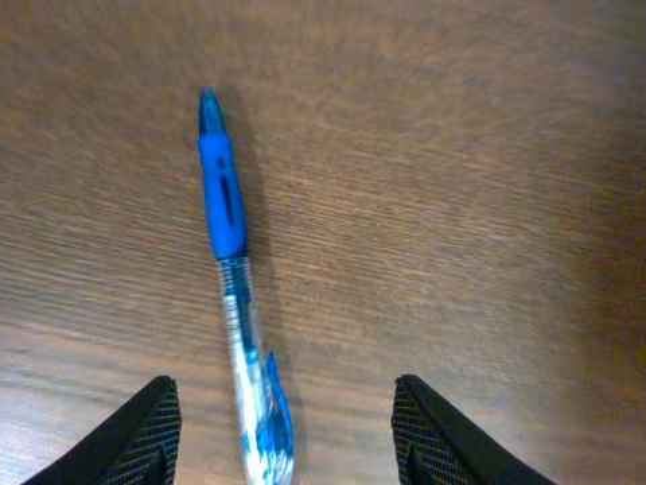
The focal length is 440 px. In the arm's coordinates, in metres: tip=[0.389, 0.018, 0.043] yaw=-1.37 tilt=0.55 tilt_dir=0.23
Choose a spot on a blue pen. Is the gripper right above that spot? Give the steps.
Blue pen: pixel (261, 404)
Going straight down, the gripper lands at: (290, 359)
Offset right in the picture ~ -0.009 m
Offset up in the picture ~ -0.014 m
Picture right, in the arm's axes = (cos(yaw), sin(yaw)) = (cos(-1.37), sin(-1.37)) = (0.199, -0.980)
Picture up, in the arm's axes = (-sin(yaw), cos(yaw)) = (0.980, 0.199)
Move = offset right * picture right + offset up * picture up = -0.009 * (0.199, -0.980) + (-0.014) * (0.980, 0.199) = (-0.016, 0.006) m
Goal = tip + move = (0.389, 0.018) + (-0.016, 0.006) = (0.373, 0.024) m
Length of the move = sqrt((-0.016)**2 + 0.006**2) = 0.017 m
Lined up (within 0.02 m)? 0.017 < 0.02, so yes
